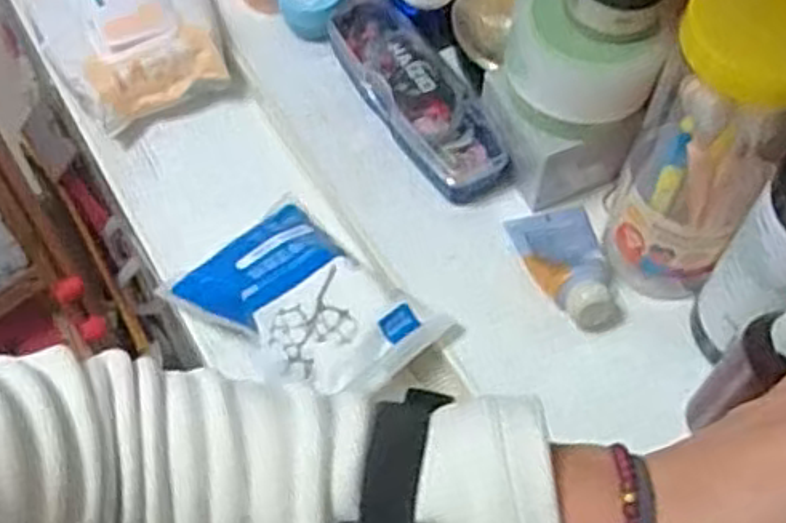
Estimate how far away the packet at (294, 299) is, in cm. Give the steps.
Endpoints: (167, 291), (457, 328)
Physical size ≈ 17.2 cm
Size in pixels = √((457 − 167)² + (328 − 291)²) = 292 px
Focal length ≈ 910 px
Distance = focal length × physical size ÷ size in pixels = 910 × 17.2 ÷ 292 = 53.6 cm
